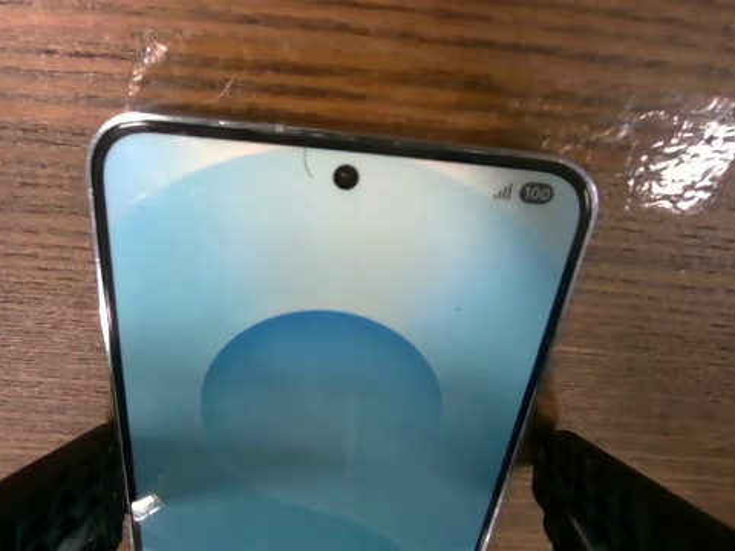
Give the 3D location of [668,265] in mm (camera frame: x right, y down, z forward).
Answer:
(51, -2, 87)

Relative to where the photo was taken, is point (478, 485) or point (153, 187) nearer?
point (153, 187)

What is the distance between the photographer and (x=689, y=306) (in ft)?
0.297

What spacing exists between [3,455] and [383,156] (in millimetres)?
94

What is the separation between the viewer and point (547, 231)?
0.244 feet

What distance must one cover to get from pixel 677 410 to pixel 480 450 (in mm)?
42

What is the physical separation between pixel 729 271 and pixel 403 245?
5.9 cm

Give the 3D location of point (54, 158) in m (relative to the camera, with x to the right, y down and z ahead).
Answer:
(-0.047, -0.018, 0.072)

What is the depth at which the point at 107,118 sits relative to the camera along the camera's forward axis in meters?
0.070

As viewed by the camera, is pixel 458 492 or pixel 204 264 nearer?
pixel 204 264

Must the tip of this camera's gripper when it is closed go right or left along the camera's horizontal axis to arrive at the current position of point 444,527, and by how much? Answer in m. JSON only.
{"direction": "right", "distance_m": 0.021}

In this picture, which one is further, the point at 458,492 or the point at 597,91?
the point at 458,492

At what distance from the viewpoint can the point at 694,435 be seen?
10.3 cm

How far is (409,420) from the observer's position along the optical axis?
0.086 m

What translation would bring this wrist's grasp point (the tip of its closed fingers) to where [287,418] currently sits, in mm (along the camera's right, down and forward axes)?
(-8, -9, -11)

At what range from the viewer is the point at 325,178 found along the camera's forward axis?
0.068 m

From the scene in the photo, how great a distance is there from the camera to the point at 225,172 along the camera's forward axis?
6.7 centimetres

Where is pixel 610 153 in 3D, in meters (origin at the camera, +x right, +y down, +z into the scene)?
(0.037, -0.019, 0.078)

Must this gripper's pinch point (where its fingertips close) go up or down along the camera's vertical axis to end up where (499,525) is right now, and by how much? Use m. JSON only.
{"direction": "down", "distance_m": 0.021}

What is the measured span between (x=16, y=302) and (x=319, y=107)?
6.1cm

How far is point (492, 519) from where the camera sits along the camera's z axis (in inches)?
4.03

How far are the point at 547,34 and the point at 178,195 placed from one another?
0.183 ft

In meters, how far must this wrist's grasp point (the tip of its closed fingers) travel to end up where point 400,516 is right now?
0.018

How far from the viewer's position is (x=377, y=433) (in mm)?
87
